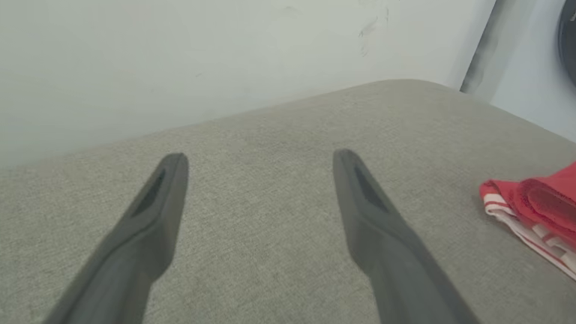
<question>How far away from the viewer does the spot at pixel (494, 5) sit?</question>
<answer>about 96.8 centimetres</answer>
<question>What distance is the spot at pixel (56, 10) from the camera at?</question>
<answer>about 38.6 centimetres</answer>
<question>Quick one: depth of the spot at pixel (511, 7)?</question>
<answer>about 93.9 centimetres</answer>
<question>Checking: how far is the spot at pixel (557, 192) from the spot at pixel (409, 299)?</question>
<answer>about 25.4 centimetres</answer>
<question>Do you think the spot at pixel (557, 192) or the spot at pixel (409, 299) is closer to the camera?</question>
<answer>the spot at pixel (409, 299)</answer>
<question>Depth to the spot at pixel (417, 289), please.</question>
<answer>about 6.8 centimetres</answer>
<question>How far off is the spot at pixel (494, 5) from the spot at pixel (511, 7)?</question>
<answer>about 4.3 centimetres</answer>
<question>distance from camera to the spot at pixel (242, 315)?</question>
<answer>about 19.9 centimetres</answer>
